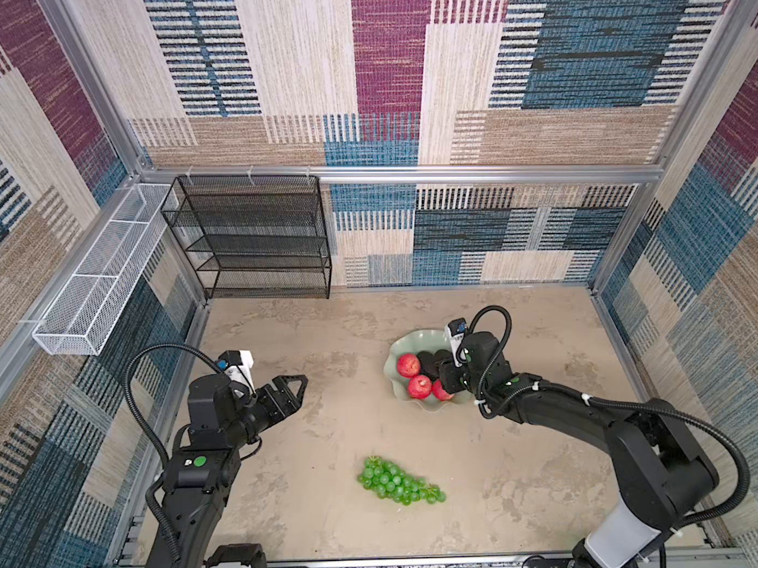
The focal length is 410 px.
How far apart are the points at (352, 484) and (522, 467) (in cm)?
36.6
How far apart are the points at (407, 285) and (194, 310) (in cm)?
65.4
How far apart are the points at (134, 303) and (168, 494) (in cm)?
59.2
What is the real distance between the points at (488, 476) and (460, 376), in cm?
23.5
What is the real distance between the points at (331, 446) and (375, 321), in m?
0.379
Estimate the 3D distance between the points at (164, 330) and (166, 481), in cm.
65.6
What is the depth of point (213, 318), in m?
1.188
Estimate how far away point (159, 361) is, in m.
1.046
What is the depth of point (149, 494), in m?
0.505
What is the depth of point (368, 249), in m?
1.172
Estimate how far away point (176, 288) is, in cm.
114.3
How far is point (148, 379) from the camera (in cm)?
99.9
